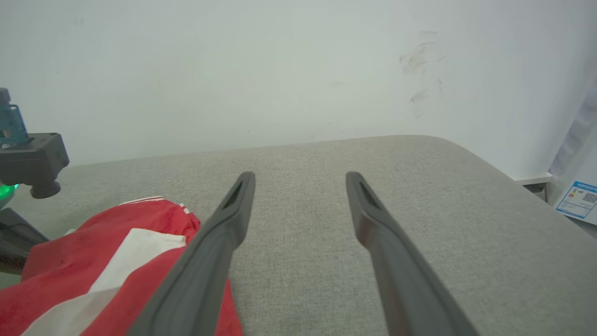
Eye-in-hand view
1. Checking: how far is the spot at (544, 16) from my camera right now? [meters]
0.491m, roughly.
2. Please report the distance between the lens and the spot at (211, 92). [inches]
The depth is 21.1in.
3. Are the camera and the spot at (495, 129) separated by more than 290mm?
Yes.
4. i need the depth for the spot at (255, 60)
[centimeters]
Its depth is about 51.0cm.
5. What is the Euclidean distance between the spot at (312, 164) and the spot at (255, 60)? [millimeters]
The distance is about 312mm.
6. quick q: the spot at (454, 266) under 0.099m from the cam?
No.
